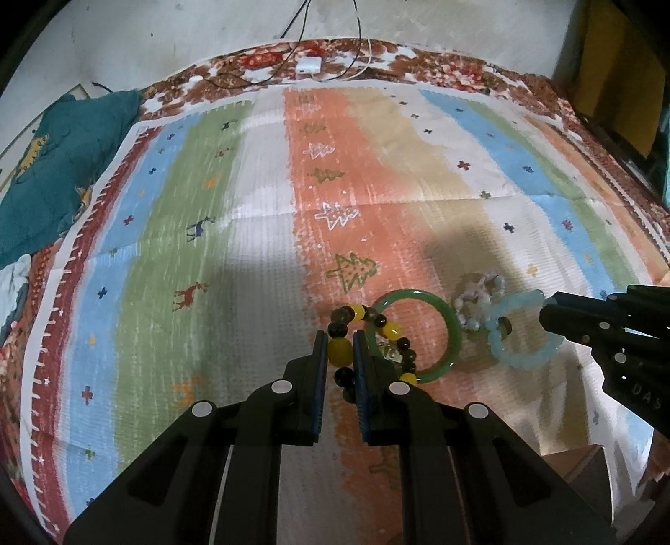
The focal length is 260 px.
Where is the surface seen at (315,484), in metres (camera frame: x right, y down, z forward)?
(-0.015, 0.132, 0.124)

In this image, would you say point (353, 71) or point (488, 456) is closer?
point (488, 456)

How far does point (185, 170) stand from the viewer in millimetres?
301

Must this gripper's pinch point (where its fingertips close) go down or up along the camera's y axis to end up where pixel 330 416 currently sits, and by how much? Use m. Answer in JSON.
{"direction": "down", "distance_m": 0.056}

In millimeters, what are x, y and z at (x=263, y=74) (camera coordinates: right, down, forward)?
(-208, -553, 522)

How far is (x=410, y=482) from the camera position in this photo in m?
0.041

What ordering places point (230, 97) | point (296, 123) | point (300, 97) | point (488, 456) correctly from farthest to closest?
1. point (230, 97)
2. point (300, 97)
3. point (296, 123)
4. point (488, 456)

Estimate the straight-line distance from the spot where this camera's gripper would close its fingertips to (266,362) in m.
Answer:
0.069

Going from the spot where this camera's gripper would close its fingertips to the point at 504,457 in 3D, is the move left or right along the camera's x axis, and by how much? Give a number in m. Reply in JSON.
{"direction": "right", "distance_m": 0.043}

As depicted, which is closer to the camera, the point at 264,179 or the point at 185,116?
the point at 264,179

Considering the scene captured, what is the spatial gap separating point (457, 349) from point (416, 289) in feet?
0.193

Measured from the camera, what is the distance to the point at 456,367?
169mm

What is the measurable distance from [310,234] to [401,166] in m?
0.159

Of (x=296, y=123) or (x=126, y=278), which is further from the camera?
(x=296, y=123)

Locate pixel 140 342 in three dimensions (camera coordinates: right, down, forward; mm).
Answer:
(-173, 57, 169)

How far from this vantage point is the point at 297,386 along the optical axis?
7.8cm

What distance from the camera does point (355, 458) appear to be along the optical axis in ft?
0.444

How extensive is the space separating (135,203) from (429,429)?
405mm

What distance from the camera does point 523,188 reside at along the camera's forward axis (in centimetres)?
28.8

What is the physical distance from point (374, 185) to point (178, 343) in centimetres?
25.1

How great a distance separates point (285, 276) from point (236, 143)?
26.2 cm

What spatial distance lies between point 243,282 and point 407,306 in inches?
5.30

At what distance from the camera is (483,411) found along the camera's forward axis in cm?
6.1

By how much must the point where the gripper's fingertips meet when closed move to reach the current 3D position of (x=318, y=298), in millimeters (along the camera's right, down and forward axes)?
(-16, -18, 68)

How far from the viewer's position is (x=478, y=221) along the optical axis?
0.817 feet

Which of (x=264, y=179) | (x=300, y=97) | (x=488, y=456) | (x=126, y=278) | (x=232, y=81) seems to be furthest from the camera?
(x=232, y=81)

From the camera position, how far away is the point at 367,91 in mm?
452
